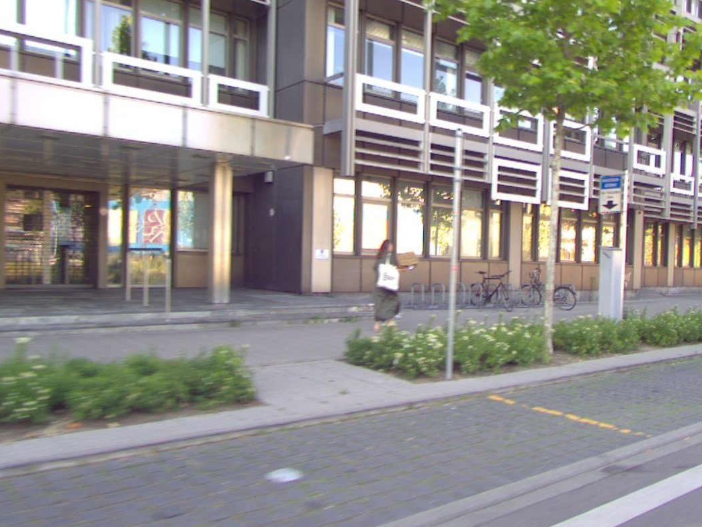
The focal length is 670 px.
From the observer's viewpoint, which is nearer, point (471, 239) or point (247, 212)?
point (247, 212)

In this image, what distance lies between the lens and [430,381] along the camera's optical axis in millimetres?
7777

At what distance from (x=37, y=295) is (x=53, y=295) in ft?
0.89

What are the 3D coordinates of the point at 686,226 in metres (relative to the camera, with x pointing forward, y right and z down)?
(32.99, 16.75, -1.75)

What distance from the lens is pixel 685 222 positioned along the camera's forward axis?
3296 centimetres

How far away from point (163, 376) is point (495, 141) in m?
14.5

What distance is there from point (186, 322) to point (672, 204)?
25.5m

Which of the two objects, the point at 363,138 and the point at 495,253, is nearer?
the point at 363,138

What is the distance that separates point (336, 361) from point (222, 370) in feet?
8.22

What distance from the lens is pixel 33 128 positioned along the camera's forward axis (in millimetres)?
9885

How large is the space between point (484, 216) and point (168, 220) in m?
9.26

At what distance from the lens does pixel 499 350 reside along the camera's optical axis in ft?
29.9

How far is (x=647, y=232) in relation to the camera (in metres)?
30.7

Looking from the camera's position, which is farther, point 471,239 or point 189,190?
point 471,239

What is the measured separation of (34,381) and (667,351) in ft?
31.4

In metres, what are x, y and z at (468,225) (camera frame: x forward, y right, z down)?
(20.06, 3.54, -1.11)

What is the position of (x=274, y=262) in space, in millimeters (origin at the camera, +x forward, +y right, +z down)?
(17120, -1947, -20)

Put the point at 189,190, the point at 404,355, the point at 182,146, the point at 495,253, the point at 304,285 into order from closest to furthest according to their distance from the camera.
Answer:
the point at 404,355, the point at 182,146, the point at 304,285, the point at 189,190, the point at 495,253

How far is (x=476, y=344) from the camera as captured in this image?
28.2 ft

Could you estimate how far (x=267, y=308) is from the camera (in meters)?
12.8

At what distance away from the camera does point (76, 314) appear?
35.0ft

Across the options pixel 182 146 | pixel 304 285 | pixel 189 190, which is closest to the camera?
pixel 182 146

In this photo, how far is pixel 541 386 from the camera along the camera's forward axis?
8089mm
